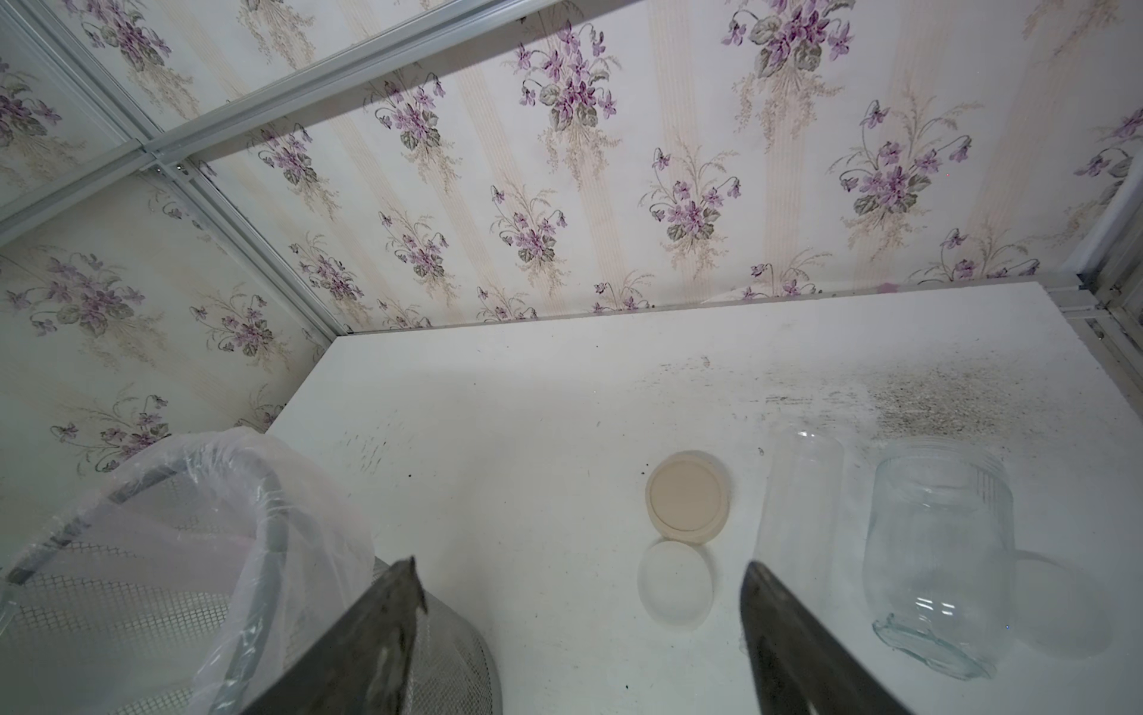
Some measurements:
[request] How wide do my fingers need to spread to hold the tan lid?
(1) 8.1 centimeters
(2) 12.3 centimeters
[reply] (1) 8.1 centimeters
